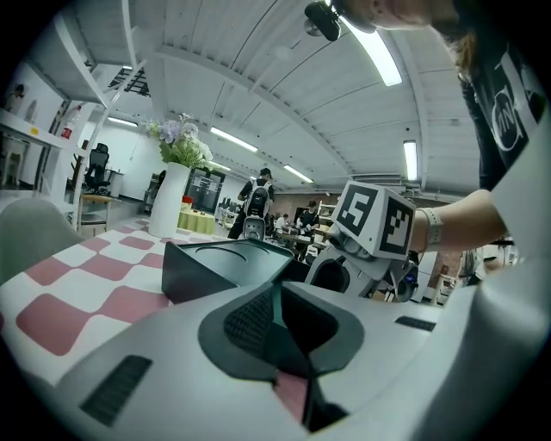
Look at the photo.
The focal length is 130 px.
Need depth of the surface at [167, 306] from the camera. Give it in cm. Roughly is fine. I'd estimate 12 cm.
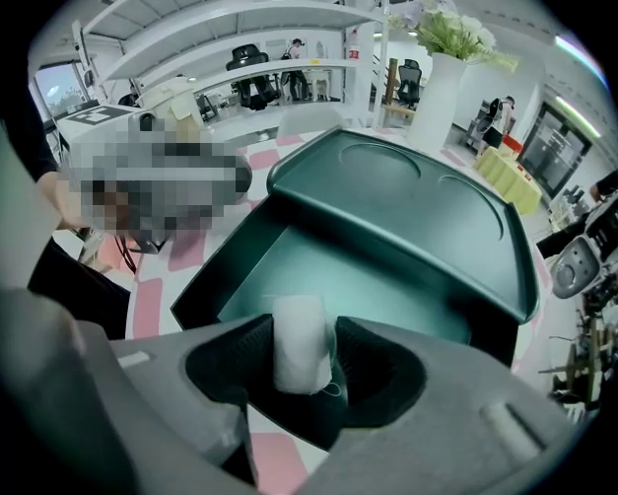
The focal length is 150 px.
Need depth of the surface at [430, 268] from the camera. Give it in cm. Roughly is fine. I'd estimate 8 cm.
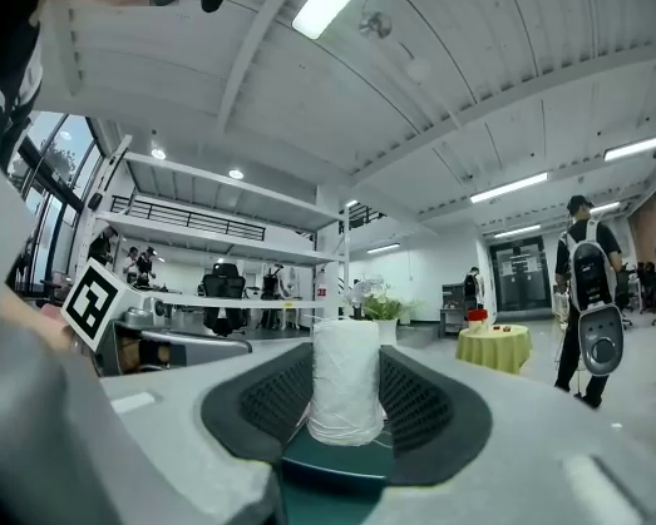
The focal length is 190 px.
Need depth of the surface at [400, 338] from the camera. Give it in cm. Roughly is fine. I'd estimate 326 cm.
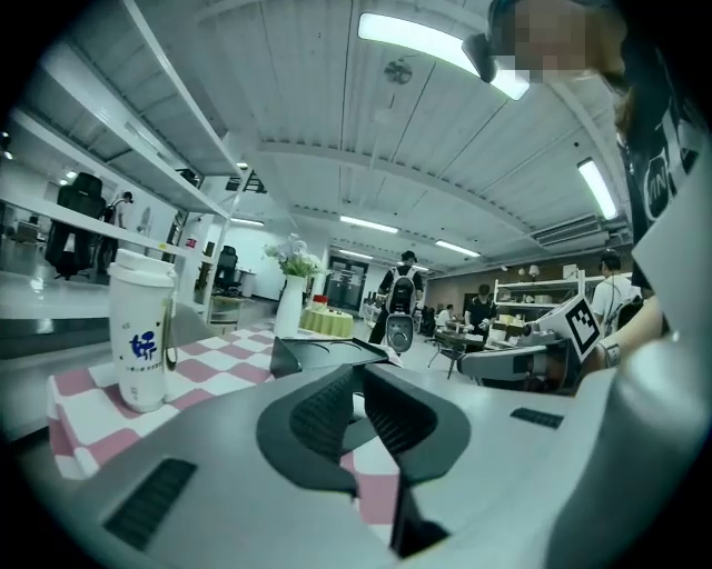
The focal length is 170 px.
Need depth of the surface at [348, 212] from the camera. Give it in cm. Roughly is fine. I'd estimate 383 cm.
